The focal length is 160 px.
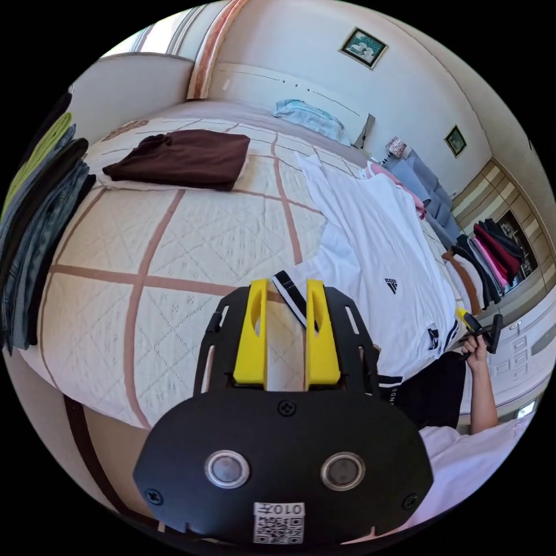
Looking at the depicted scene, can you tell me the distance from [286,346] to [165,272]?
174 mm

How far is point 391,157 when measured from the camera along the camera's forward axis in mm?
1756

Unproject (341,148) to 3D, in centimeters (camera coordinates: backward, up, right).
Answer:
(-107.2, 118.7, 54.6)

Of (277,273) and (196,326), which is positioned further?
(277,273)

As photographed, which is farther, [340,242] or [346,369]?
[340,242]

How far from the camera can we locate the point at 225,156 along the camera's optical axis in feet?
0.922

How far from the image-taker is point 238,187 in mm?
299

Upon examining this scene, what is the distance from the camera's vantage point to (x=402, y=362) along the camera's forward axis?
0.782ft

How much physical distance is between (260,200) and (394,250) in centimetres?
38.1

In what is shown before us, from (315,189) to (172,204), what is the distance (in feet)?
1.152

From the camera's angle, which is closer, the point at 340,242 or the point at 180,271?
the point at 180,271

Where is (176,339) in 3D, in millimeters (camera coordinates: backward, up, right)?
(-149, -60, -111)

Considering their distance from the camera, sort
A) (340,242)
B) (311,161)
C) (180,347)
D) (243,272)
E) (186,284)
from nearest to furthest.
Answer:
(180,347)
(186,284)
(243,272)
(340,242)
(311,161)

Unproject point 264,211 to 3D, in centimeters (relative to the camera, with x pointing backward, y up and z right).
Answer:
(-28.2, 13.4, -2.8)

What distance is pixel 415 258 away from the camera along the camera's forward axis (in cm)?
44.1

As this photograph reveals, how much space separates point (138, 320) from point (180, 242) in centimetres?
11.7

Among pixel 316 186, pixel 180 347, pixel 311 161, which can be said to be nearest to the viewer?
pixel 180 347

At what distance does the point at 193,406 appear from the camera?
0.044m

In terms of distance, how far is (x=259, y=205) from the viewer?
285 mm

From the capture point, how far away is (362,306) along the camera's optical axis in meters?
0.240

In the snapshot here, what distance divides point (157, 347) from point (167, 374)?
32mm

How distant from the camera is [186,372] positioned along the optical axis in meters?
0.142

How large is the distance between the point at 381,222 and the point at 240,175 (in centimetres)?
46.1
